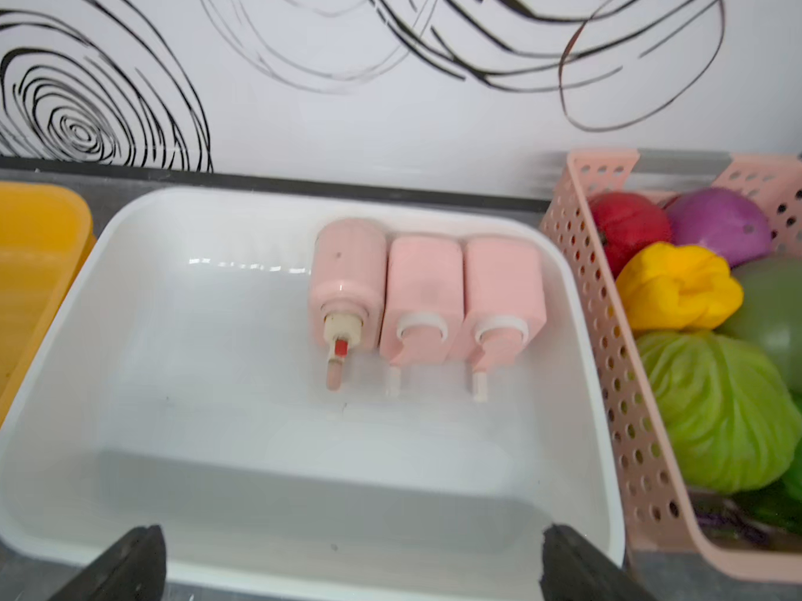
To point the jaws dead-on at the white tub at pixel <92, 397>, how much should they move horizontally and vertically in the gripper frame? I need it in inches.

Left: 7.5 inches; down: 3.3 inches.

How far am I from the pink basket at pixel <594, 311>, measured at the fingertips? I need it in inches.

10.6 inches.

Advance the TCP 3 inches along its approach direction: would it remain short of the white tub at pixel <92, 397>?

Yep.

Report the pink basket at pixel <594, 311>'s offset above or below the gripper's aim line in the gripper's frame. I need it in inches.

Down: 1.4 inches.

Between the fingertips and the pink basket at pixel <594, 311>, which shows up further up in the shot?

The pink basket at pixel <594, 311>.

